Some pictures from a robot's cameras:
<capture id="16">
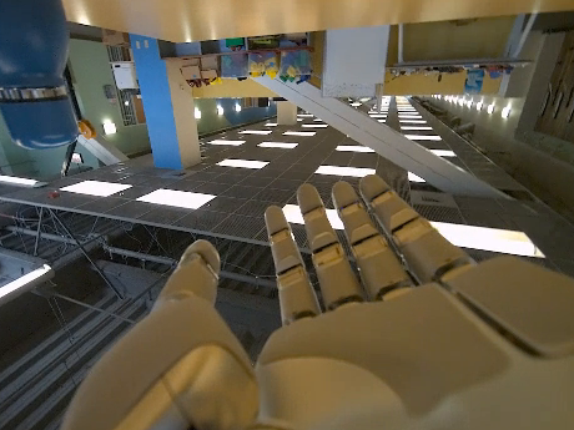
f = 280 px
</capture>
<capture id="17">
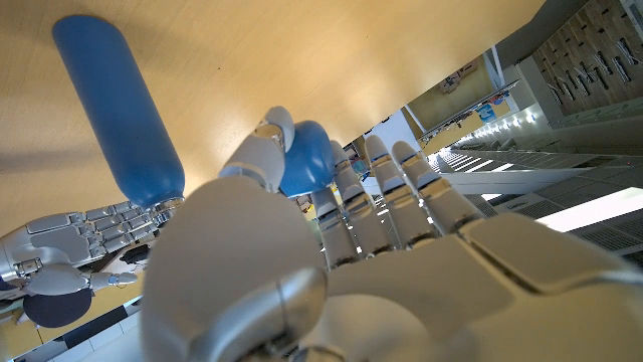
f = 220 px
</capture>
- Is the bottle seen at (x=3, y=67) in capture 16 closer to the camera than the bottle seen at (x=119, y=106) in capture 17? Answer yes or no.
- yes
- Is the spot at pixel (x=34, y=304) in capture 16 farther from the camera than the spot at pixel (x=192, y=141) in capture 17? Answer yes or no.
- yes
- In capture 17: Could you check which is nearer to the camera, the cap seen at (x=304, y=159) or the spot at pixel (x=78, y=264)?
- the cap seen at (x=304, y=159)
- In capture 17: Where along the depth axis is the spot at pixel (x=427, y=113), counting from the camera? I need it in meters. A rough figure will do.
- 4.3m
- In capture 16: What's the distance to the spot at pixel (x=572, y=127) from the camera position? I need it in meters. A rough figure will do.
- 5.3m
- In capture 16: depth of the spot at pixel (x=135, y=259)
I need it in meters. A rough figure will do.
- 4.6m
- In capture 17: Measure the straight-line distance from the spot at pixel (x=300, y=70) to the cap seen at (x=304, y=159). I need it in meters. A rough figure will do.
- 0.5m
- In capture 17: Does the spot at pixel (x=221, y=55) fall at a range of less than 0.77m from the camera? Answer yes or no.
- yes
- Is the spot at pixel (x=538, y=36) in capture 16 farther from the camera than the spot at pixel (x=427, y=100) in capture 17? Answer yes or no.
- yes
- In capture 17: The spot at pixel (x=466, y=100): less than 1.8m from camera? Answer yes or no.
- no
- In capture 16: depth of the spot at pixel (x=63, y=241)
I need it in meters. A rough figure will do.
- 4.2m
